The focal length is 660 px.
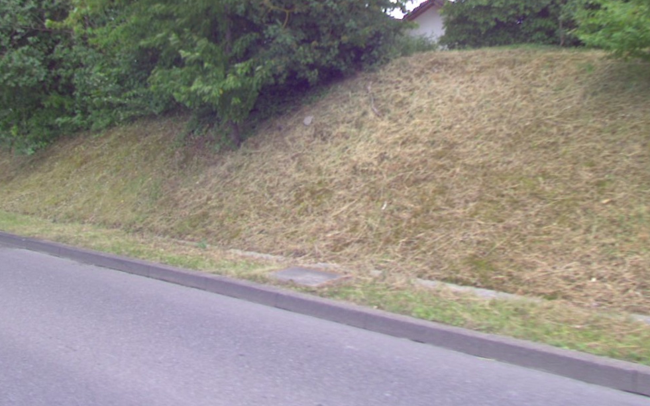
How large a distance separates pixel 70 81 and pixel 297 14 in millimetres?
6610

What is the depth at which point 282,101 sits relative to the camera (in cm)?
1102

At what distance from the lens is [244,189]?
9672 millimetres

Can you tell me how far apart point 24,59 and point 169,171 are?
5120mm

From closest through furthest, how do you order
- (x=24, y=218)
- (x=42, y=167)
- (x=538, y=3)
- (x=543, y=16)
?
1. (x=538, y=3)
2. (x=543, y=16)
3. (x=24, y=218)
4. (x=42, y=167)

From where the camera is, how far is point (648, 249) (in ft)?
19.4

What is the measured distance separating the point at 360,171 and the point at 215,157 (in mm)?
2946

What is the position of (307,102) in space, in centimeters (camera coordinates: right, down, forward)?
(-29, -161, 1071)

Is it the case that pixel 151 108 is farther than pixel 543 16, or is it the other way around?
pixel 151 108

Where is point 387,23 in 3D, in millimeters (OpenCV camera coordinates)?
(1045, -2926, 10875)

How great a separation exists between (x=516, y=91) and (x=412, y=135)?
156cm

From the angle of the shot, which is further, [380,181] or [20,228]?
[20,228]

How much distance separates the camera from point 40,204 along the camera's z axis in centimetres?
1242

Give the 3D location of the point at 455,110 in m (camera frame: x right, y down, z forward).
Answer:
(1.83, -1.27, 9.20)

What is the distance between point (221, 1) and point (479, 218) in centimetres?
492

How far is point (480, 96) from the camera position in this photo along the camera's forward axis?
9366mm

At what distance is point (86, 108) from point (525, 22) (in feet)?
31.1

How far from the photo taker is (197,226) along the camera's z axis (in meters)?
9.50

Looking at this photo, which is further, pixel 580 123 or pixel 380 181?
pixel 380 181

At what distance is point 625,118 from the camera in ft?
25.3

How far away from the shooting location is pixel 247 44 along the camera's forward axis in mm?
9928

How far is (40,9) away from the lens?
14599 mm

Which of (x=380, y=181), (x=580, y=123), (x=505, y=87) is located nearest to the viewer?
(x=580, y=123)
